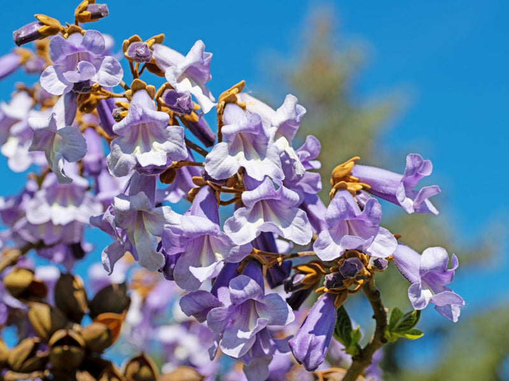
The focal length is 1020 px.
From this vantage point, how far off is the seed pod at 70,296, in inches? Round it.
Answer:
26
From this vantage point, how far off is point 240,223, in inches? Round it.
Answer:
21
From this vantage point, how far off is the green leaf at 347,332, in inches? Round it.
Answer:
23
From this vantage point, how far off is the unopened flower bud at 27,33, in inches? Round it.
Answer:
23
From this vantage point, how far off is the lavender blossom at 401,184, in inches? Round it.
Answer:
22
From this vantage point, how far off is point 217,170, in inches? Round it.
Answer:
21
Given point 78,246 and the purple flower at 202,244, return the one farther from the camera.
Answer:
point 78,246
